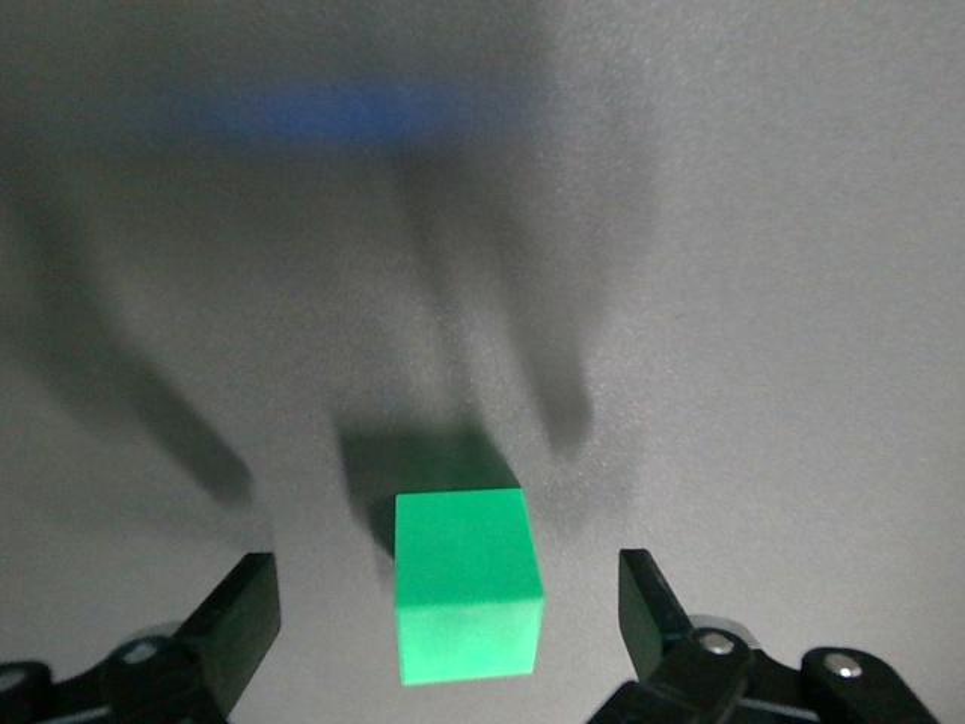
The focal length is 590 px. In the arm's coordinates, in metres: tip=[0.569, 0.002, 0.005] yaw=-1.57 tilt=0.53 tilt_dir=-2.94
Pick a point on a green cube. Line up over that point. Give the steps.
Green cube: pixel (465, 585)
Going straight down, the gripper lands at: (450, 589)
Offset right in the picture ≈ 0.004 m
Offset up in the picture ≈ 0.025 m
Picture right, in the arm's axes = (cos(yaw), sin(yaw)) = (cos(-1.57), sin(-1.57)) = (0.001, -1.000)
Picture up, in the arm's axes = (-sin(yaw), cos(yaw)) = (1.000, 0.001)
Move = offset right * picture right + offset up * picture up = 0.004 * (0.001, -1.000) + 0.025 * (1.000, 0.001) = (0.025, -0.004) m
Goal = tip + move = (0.569, 0.002) + (0.025, -0.004) = (0.594, -0.002) m
Length of the move = sqrt(0.025^2 + (-0.004)^2) = 0.025 m
Lined up to begin with (within 0.02 m)? 0.025 >= 0.02, so no
